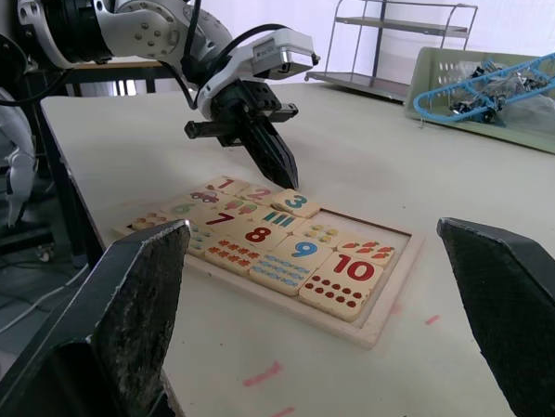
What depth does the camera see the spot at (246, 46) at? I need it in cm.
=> 30.4
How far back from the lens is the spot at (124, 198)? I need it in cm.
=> 32.1
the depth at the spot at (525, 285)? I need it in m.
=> 0.067
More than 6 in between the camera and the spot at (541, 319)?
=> no
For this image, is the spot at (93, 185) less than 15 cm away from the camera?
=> no
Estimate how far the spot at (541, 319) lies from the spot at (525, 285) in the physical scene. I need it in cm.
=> 0.6
